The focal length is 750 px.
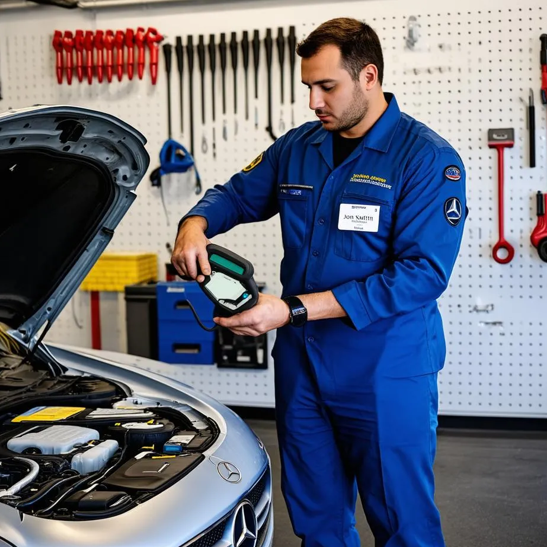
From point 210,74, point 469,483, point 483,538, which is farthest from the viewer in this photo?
point 210,74

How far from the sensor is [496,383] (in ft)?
13.4

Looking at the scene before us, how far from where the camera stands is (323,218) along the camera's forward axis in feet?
6.81

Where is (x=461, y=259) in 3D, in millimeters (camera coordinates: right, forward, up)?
(1027, 4092, 74)

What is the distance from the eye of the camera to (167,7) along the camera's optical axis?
431cm

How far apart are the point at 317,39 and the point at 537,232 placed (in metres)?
2.32

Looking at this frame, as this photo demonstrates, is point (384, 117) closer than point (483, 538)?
Yes

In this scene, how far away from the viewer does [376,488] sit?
201cm

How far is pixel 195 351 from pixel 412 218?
2432 mm

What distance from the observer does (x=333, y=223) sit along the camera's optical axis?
80.8 inches

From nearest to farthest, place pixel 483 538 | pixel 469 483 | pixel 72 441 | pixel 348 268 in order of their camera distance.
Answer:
1. pixel 72 441
2. pixel 348 268
3. pixel 483 538
4. pixel 469 483

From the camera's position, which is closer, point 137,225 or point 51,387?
point 51,387

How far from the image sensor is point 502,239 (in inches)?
157

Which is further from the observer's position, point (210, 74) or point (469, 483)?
point (210, 74)

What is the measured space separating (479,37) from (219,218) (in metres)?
2.36

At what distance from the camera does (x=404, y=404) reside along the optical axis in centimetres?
198

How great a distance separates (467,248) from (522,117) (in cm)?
74

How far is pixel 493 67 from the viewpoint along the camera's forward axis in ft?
12.9

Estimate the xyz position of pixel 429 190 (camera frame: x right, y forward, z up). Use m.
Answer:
(0.41, 1.97, 0.22)

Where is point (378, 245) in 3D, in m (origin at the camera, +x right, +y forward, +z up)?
(0.28, 2.02, 0.08)

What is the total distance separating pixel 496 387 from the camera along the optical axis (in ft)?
13.4

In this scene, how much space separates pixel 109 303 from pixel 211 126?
4.05 feet

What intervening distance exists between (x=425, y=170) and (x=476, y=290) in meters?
2.25
